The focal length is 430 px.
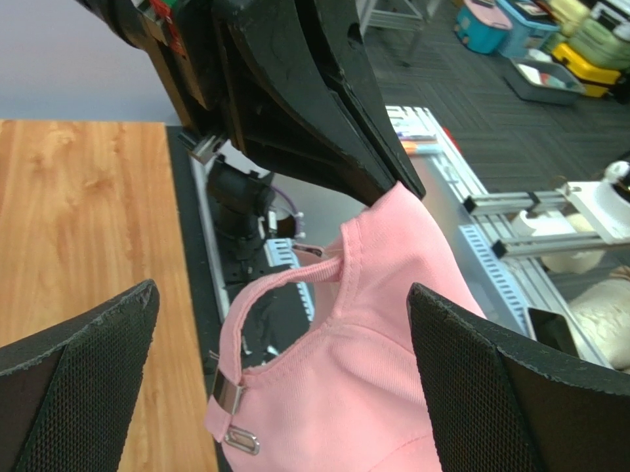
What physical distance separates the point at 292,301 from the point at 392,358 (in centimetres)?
42.0

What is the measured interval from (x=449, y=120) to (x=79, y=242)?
2648 mm

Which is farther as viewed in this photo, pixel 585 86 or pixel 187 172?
pixel 585 86

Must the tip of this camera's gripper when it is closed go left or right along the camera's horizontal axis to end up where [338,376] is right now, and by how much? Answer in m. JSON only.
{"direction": "right", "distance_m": 0.023}

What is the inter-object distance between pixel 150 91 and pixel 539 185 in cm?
246.9

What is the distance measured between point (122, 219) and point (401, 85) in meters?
2.669

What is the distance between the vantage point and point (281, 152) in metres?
0.198

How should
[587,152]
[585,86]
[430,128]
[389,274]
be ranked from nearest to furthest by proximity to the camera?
[389,274]
[430,128]
[587,152]
[585,86]

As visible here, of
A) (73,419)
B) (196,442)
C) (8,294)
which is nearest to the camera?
(73,419)

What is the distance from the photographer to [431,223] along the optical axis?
7.21 inches

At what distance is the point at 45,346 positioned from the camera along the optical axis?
0.085 m

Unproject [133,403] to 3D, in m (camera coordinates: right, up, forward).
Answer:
(-0.055, -0.050, 0.123)

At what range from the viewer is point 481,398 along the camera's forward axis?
9.6cm

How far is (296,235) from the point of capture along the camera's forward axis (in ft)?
2.257

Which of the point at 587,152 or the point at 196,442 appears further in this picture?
the point at 587,152

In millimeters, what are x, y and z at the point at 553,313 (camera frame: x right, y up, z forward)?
(399, -130, 742)

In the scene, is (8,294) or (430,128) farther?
(430,128)

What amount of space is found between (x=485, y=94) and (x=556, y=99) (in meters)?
0.650

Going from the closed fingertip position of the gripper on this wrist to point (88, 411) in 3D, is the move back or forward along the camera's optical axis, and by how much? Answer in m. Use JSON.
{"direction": "back", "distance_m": 0.055}

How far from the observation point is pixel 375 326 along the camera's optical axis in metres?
0.194

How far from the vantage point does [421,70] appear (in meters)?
3.170

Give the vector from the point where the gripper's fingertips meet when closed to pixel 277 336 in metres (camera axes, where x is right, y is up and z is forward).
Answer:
(-0.039, -0.115, 0.422)

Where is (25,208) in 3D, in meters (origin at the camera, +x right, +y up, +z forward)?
(-0.416, 0.039, 0.578)

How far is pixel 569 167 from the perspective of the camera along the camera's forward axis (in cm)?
286.2

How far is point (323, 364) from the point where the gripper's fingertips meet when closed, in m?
0.067

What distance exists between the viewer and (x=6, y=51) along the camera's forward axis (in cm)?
62.3

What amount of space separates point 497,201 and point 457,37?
11.278 ft
